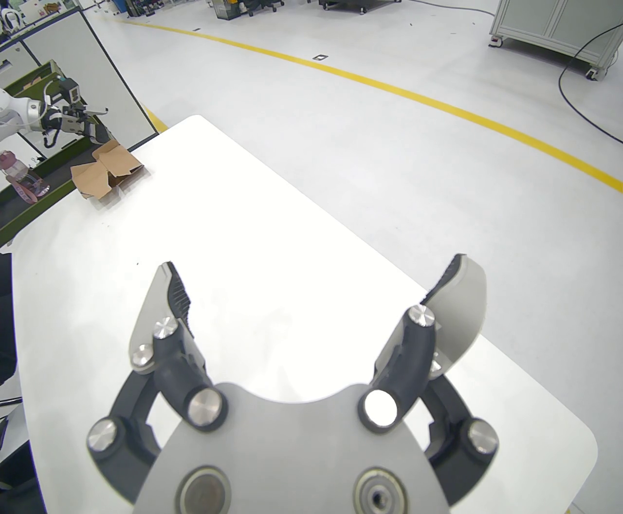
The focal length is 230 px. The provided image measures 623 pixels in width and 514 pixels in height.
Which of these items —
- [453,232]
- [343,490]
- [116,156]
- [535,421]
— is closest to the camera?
[343,490]

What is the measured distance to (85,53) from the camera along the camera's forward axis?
97.9 centimetres

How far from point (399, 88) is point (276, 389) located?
83.40 inches

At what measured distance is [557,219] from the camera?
1003mm

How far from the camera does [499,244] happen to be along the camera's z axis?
98.3cm

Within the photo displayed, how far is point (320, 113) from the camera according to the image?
1.637m

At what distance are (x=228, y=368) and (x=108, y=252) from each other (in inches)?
13.83

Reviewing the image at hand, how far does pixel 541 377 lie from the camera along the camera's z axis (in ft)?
2.317

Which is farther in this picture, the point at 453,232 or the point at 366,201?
the point at 366,201

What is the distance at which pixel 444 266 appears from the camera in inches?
38.13

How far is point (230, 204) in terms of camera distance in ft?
1.507

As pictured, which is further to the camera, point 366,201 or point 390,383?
point 366,201

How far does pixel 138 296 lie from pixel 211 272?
13.5cm

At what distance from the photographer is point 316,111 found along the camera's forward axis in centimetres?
166.1

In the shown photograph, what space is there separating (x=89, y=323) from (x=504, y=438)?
2.013 feet

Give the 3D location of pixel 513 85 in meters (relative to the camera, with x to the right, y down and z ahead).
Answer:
(1.582, -1.201, 1.626)

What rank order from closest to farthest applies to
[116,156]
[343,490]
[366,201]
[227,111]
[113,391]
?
[343,490] < [113,391] < [116,156] < [366,201] < [227,111]

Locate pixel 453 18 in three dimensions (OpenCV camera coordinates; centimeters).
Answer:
(171.6, -261.1, 246.0)

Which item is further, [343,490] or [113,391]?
[113,391]

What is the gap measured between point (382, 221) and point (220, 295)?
3.061 feet

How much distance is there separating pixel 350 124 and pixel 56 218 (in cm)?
154.7

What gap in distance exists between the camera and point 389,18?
253.8cm

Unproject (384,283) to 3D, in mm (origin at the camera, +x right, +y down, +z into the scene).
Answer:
(114, 59, 338)
